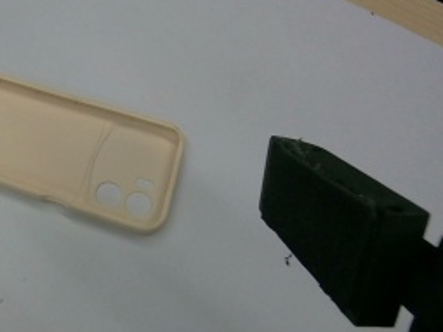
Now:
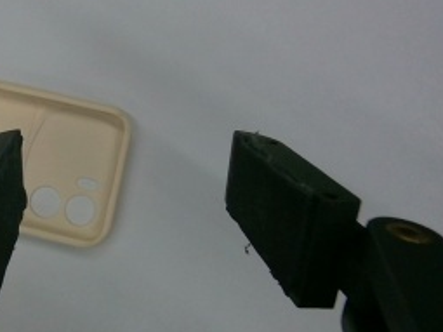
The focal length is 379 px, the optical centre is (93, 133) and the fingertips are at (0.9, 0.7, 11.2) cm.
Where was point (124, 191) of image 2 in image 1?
[177, 191]
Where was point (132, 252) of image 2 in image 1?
[185, 244]
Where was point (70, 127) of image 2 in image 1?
[132, 138]
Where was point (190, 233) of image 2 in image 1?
[236, 233]
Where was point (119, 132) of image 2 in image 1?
[173, 145]
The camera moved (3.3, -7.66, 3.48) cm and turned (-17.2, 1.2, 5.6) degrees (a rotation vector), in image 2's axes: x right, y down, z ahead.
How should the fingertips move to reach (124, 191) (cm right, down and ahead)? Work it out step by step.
Same point in image 1: (177, 191)
Lens distortion: small
With the camera's turn undone = (177, 191) rotated by (17.2, -1.2, -5.6) degrees = (169, 68)
Shift in y = 68 − 191 = -123 px
Pixels from centre = 68 − 133 = -65 px
Depth = (focal length × move down − pixels from centre × move ahead) / shift = (379 × (-7.66) − (-65) × 3.48) / (-123) = (-2903.14 − (-226.2)) / (-123) = -2676.94 / (-123) = 21.8 cm
Right of the camera = (x − centre x) × depth / focal length = (124 − 93) × 21.8 / 379 = 1.8 cm
Down from the camera = (y − centre y) × depth / focal length = (191 − 133) × 21.8 / 379 = 3.3 cm
From the fingertips = (right, down, depth) − fingertips = (1.8, 3.3, 21.8) − (0.9, 0.7, 11.2) = (0.9, 2.6, 10.6) cm
Between the fingers? no
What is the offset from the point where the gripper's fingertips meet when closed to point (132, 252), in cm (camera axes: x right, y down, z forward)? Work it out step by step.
Same point in image 1: (185, 244)
Lens distortion: small
With the camera's turn undone = (185, 244) rotated by (17.2, -1.2, -5.6) degrees = (178, 119)
Shift in y = 119 − 252 = -133 px
Pixels from centre = 119 − 133 = -14 px
Depth = (focal length × move down − pixels from centre × move ahead) / shift = (379 × (-7.66) − (-14) × 3.48) / (-133) = (-2903.14 − (-48.72)) / (-133) = -2854.42 / (-133) = 21.5 cm
Right of the camera = (x − centre x) × depth / focal length = (132 − 93) × 21.5 / 379 = 2.2 cm
Down from the camera = (y − centre y) × depth / focal length = (252 − 133) × 21.5 / 379 = 6.8 cm
From the fingertips = (right, down, depth) − fingertips = (2.2, 6.8, 21.5) − (0.9, 0.7, 11.2) = (1.3, 6.1, 10.3) cm
Between the fingers? no
